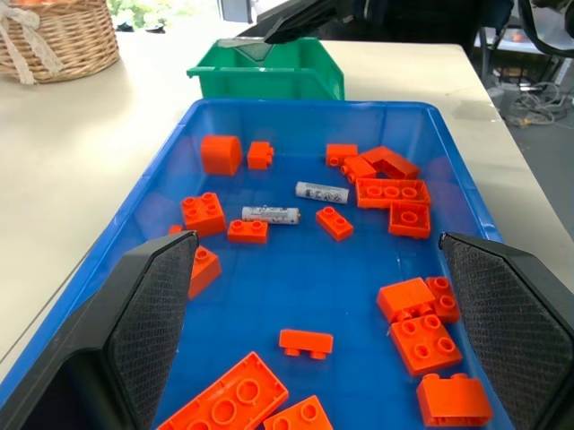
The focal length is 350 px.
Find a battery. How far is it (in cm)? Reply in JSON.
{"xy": [316, 192], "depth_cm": 30.4}
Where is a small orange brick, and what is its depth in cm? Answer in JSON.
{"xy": [329, 219], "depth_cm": 28.1}
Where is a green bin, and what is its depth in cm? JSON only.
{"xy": [246, 80], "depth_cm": 37.1}
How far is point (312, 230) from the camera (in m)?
0.285
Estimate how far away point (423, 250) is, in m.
0.263
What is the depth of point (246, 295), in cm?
24.2
